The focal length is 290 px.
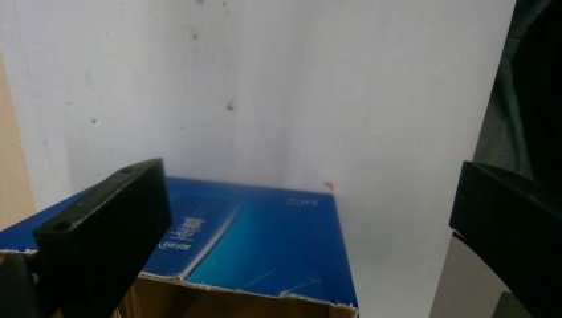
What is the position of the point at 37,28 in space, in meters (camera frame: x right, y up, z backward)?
(-0.245, 0.132, -0.289)

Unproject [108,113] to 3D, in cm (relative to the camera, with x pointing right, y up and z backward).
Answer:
(-18.6, 4.9, -30.9)

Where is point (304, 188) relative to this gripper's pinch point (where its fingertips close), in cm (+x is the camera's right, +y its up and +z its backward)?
(1.6, -2.7, -20.3)

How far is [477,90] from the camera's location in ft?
0.90

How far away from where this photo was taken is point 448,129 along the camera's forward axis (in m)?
0.28

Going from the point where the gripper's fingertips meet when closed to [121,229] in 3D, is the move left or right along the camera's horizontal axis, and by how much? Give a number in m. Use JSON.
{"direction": "left", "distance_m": 0.050}

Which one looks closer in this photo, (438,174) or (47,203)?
(438,174)

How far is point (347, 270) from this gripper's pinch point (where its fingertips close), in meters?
0.11

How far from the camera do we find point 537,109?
0.34m

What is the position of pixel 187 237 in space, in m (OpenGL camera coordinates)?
(-0.068, -0.059, -0.211)

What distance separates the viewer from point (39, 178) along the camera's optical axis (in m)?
0.34

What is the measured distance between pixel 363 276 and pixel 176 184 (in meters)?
0.24

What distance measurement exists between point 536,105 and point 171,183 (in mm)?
438

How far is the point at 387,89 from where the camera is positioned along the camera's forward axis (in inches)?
10.98

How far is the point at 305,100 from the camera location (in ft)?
0.94

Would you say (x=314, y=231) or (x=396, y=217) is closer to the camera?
(x=314, y=231)

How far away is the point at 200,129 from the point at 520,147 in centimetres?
39.5

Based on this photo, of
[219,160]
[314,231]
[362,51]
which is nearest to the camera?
[314,231]

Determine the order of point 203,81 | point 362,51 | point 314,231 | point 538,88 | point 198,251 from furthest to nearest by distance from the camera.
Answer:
point 538,88 → point 203,81 → point 362,51 → point 314,231 → point 198,251

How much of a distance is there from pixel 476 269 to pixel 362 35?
1.09 meters

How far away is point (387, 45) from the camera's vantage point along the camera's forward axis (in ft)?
0.88

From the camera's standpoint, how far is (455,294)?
1049 mm

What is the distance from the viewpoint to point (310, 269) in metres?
0.19

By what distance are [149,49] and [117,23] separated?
39 millimetres

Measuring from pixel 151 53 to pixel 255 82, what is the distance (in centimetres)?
10.8

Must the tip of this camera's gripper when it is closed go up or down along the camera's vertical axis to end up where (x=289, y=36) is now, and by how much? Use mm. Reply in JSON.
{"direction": "up", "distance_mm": 123}

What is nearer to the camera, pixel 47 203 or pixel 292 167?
pixel 292 167
